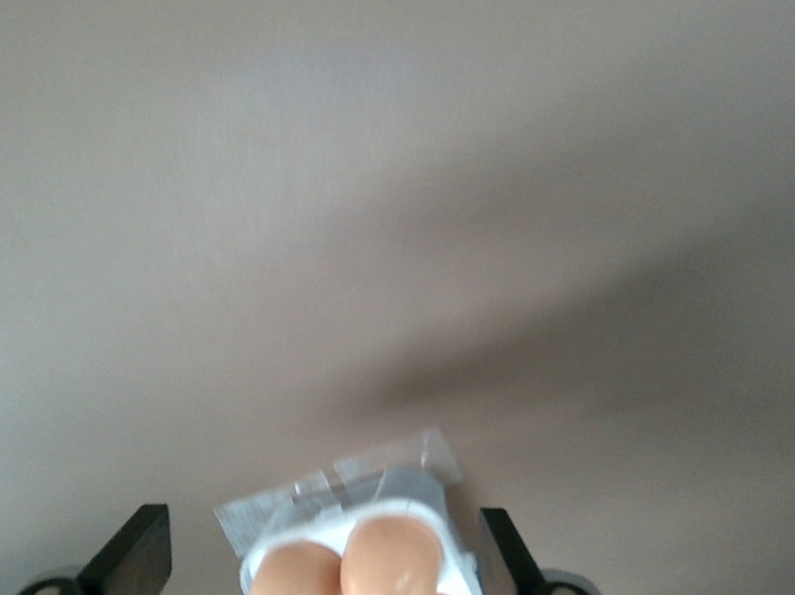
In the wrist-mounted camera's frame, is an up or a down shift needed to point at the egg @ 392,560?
Down
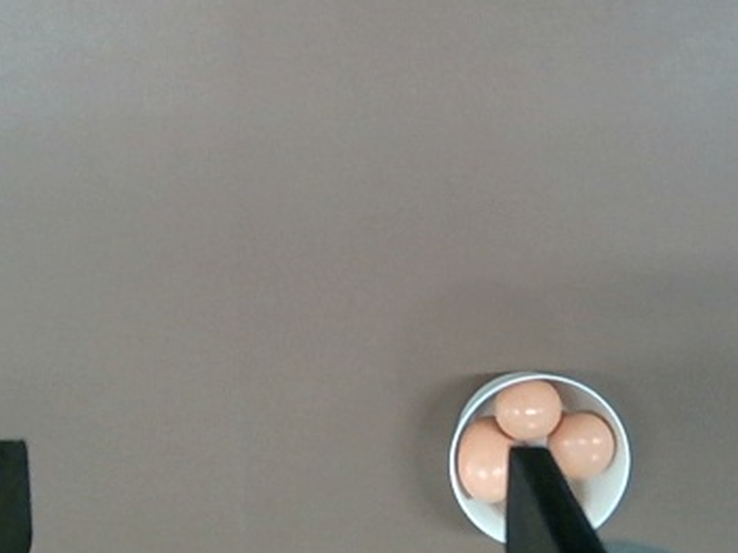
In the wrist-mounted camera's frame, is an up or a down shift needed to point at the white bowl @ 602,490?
Down
